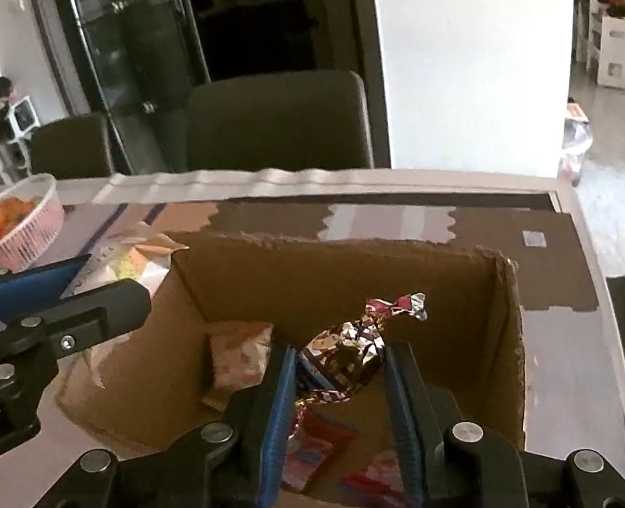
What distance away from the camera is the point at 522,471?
0.195 feet

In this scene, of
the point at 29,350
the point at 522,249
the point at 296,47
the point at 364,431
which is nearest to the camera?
the point at 29,350

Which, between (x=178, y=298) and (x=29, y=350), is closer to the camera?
(x=29, y=350)

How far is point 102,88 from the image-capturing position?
1696 millimetres

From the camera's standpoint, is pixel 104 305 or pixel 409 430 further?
pixel 104 305

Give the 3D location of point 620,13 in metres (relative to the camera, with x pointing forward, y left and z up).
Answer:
(2.093, -2.343, 1.861)

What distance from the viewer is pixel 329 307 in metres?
0.277

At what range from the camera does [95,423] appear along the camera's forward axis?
0.666 feet

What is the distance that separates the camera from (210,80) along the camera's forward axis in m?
1.524

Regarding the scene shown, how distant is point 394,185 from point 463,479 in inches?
20.08

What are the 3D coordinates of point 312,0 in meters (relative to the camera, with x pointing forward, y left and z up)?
(1.318, 0.013, 0.938)

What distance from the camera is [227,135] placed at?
743 millimetres

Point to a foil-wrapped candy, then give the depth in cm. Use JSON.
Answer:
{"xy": [352, 352], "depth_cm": 11.8}

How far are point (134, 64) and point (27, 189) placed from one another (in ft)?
3.855

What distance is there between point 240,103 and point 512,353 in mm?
674

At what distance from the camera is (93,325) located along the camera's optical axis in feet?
0.382

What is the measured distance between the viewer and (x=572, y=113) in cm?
160.7

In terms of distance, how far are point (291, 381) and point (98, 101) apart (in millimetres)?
2084
